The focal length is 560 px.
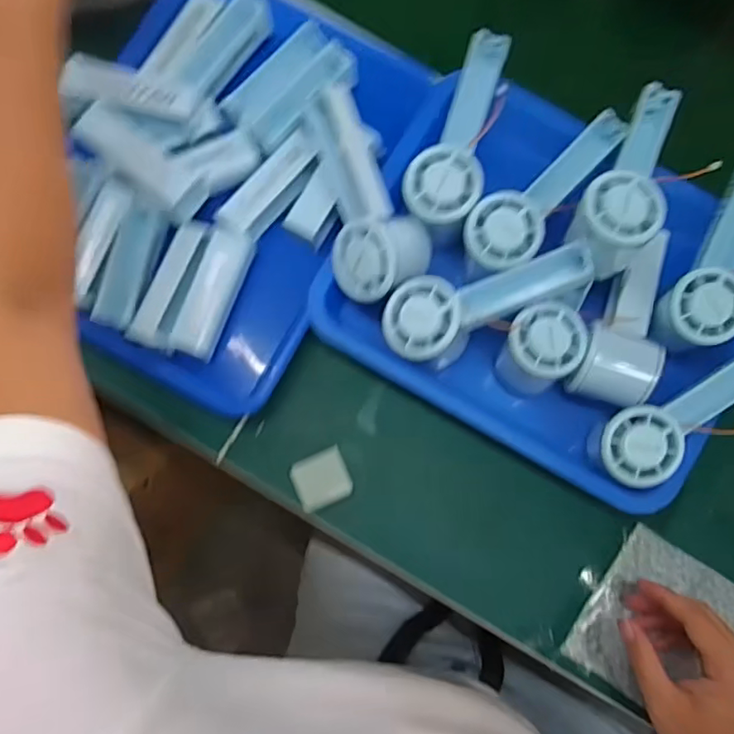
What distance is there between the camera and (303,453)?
476mm

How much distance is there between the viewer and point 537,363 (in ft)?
1.353

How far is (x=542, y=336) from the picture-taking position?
41.4cm

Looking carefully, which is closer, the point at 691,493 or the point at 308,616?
the point at 691,493

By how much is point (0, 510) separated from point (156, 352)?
0.262 meters

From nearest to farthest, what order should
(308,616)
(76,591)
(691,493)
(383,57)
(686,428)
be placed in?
(76,591)
(686,428)
(691,493)
(383,57)
(308,616)

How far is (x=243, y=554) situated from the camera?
114.0cm

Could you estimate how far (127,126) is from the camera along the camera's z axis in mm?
486

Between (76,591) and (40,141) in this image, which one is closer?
(76,591)

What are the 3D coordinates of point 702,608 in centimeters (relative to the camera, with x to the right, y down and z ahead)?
(23.5, 16.9, 35.6)

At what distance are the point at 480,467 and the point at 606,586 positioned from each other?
0.142 m

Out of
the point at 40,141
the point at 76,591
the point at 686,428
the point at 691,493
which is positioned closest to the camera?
the point at 76,591

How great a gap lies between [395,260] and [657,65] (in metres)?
0.798

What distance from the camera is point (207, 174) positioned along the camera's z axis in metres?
0.497

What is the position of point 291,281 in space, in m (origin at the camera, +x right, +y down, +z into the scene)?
(-0.062, -0.067, 0.501)

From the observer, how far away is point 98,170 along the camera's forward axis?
0.497 meters

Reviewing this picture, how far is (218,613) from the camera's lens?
1108 millimetres

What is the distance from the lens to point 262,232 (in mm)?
496

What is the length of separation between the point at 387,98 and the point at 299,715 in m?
0.473

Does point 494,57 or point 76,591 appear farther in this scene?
point 494,57

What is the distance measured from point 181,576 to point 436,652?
70.9cm

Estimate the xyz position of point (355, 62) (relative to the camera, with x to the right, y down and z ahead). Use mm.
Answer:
(-7, -245, 519)

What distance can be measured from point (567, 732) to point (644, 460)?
0.334 metres
